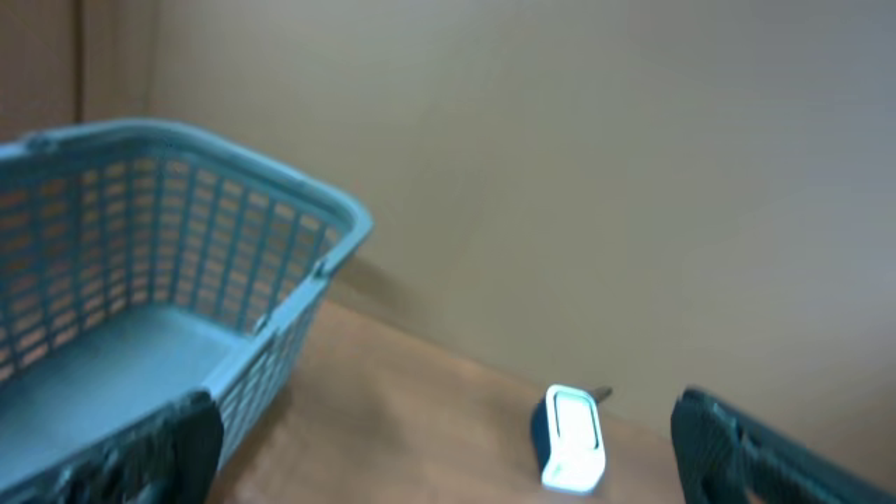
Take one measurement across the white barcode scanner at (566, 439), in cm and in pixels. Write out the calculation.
True span ≈ 9.9 cm
Edges: (534, 445), (601, 434)
Apparent span = √((601 - 534)² + (445 - 434)²) = 68 px
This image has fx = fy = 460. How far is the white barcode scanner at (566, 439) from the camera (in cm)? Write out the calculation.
Distance = focal length · true span / apparent span = 460 · 9.9 / 68 = 67.0 cm
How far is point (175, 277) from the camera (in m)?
0.62
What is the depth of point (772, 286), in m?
0.66
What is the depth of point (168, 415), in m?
0.08
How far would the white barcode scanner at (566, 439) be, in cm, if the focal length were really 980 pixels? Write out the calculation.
Distance = focal length · true span / apparent span = 980 · 9.9 / 68 = 142.7 cm
